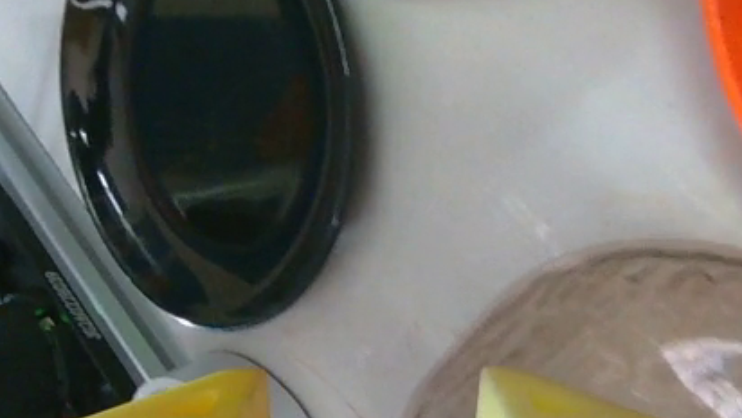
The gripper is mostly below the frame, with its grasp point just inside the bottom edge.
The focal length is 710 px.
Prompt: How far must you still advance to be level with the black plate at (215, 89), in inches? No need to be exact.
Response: 6 inches.

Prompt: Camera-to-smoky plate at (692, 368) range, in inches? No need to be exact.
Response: 6 inches.

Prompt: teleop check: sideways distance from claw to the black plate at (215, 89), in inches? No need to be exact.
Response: Left by 2 inches.

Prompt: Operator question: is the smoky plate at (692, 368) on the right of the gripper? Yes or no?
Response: Yes.

